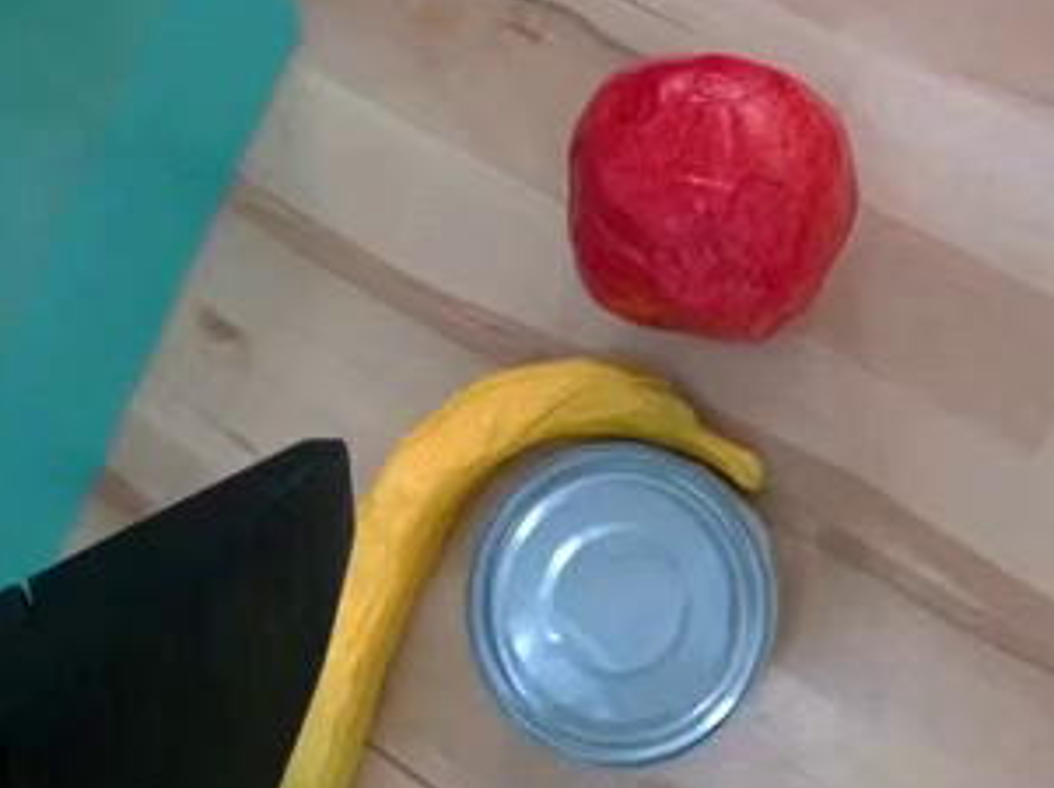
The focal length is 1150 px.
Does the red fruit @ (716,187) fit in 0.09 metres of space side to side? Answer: Yep
